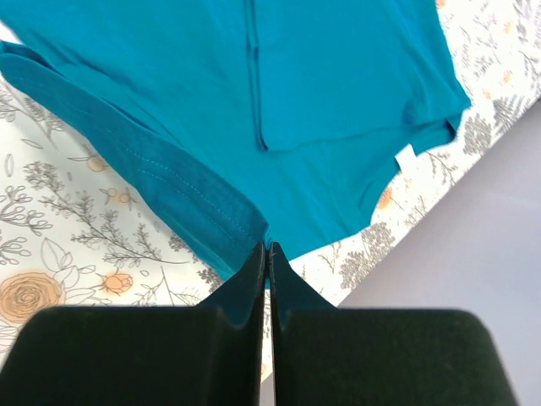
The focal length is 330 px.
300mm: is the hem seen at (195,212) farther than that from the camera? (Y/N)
N

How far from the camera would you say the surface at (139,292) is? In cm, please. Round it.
26cm

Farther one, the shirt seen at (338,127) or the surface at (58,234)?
The shirt seen at (338,127)

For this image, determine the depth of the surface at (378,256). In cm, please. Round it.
39cm

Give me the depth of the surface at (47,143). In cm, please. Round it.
21cm

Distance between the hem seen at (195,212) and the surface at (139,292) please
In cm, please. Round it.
14cm

